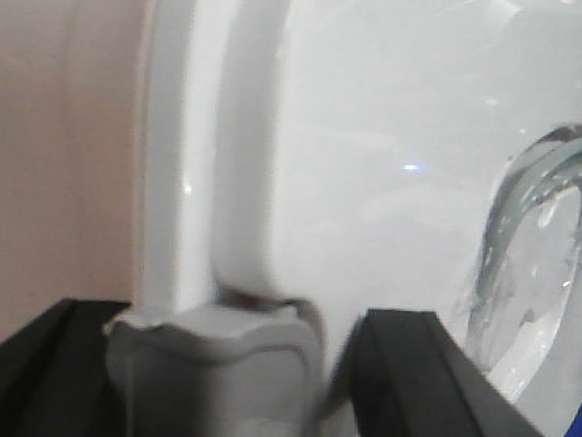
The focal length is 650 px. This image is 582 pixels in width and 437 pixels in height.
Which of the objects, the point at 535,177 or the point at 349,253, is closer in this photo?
the point at 349,253

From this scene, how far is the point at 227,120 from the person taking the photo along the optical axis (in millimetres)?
94

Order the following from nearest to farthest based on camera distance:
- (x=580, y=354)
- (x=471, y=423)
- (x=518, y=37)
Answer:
(x=471, y=423) → (x=518, y=37) → (x=580, y=354)

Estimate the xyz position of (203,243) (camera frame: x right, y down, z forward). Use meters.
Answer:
(-0.013, 0.004, 0.097)

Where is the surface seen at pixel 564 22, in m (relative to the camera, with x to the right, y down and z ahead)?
(0.069, -0.049, 0.170)

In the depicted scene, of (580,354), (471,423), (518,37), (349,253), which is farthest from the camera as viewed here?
(580,354)

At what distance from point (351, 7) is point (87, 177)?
51 mm

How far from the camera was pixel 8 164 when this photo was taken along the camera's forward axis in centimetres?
12.7

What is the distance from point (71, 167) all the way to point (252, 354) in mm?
47

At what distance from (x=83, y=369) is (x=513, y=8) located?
4.60 inches

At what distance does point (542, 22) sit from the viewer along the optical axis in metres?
0.160

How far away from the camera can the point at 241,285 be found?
10.0cm

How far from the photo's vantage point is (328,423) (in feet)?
0.372

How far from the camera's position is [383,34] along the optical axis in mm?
109

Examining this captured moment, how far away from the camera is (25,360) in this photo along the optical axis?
8.8cm

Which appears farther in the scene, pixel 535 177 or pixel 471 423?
pixel 535 177

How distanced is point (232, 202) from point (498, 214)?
0.320ft

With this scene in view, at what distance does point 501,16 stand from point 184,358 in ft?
0.336

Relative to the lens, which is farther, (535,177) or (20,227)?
(535,177)

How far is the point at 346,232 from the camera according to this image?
0.113m

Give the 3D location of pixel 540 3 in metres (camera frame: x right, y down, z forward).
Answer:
(0.058, -0.050, 0.156)

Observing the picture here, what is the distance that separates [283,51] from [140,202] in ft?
0.100

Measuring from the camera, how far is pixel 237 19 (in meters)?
0.088
